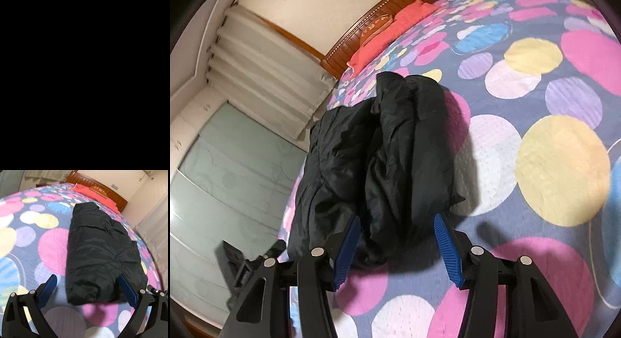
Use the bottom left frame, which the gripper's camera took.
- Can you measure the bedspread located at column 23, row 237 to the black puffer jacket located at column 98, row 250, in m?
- 0.194 meters or so.
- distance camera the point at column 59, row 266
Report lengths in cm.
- 18.0 centimeters.
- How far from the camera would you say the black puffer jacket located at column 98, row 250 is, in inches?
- 5.5 inches from the camera.
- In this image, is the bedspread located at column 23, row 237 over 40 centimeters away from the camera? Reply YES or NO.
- NO
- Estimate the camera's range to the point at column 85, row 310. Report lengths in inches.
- Somewhere near 5.5 inches.
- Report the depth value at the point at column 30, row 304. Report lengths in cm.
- 4.6 centimeters, roughly.
